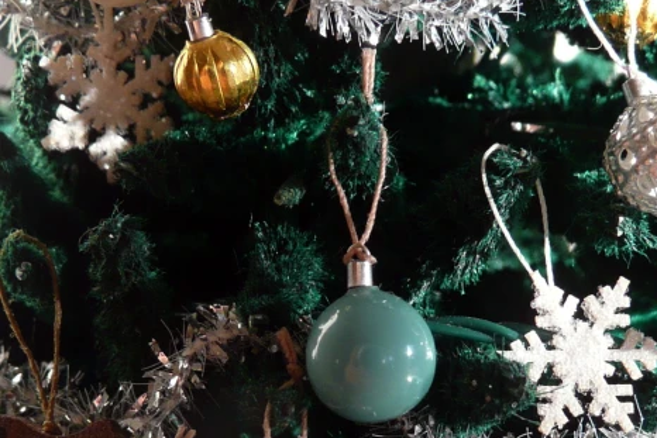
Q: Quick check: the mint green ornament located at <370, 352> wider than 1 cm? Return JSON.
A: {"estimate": true}
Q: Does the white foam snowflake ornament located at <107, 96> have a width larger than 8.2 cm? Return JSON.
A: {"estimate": false}
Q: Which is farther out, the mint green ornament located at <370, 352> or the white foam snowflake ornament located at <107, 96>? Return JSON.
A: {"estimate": "white foam snowflake ornament"}
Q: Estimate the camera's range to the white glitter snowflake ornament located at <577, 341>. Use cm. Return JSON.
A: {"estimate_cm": 33.0}
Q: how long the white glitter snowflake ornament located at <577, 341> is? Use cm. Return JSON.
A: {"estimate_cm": 7.6}
